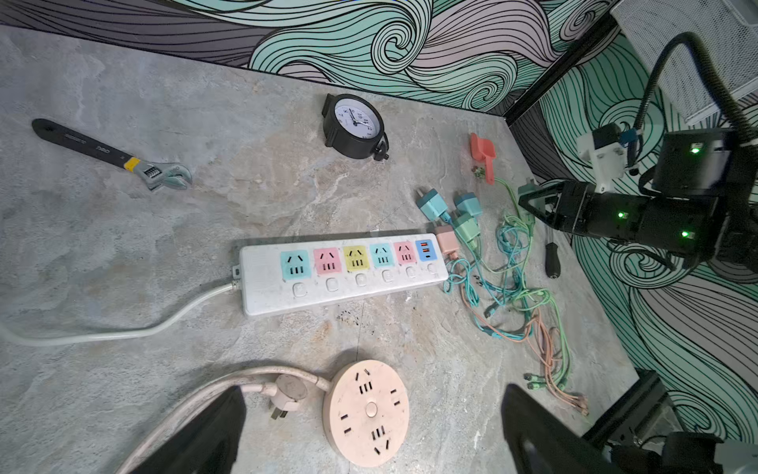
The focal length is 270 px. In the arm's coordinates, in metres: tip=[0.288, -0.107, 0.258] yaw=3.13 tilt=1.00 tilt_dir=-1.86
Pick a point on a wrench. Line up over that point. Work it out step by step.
Wrench: pixel (169, 175)
Going straight down, the gripper lands at: (286, 394)
Gap right in the image: about -0.169 m
Gap up in the image: about 0.226 m
Image right, in the arm's axes = (cos(yaw), sin(yaw)) = (cos(3.13), sin(3.13)) = (-1.000, 0.012)
Image up, in the arm's axes = (-sin(yaw), cos(yaw)) = (-0.012, -1.000)
Move = gap right * image right + gap up * image up = -0.169 * (-1.000, 0.012) + 0.226 * (-0.012, -1.000) = (0.166, -0.228) m
Target = tip + move = (0.288, -0.107) + (0.166, -0.228) = (0.454, -0.335) m
Distance to move = sqrt(0.166^2 + (-0.228)^2) = 0.282 m
Lined up to begin with (within 0.02 m)? 0.282 >= 0.02, so no
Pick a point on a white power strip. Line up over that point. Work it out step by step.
White power strip: pixel (301, 275)
Going straight down, the gripper lands at: (286, 394)
Gap right in the image: about 0.002 m
Gap up in the image: about 0.122 m
Image right, in the arm's axes = (cos(yaw), sin(yaw)) = (cos(3.13), sin(3.13)) = (-1.000, 0.012)
Image up, in the arm's axes = (-sin(yaw), cos(yaw)) = (-0.012, -1.000)
Move = gap right * image right + gap up * image up = 0.002 * (-1.000, 0.012) + 0.122 * (-0.012, -1.000) = (-0.003, -0.122) m
Target = tip + move = (0.288, -0.107) + (-0.003, -0.122) = (0.285, -0.229) m
Distance to move = sqrt((-0.003)^2 + (-0.122)^2) = 0.122 m
Lined up to begin with (within 0.02 m)? 0.122 >= 0.02, so no
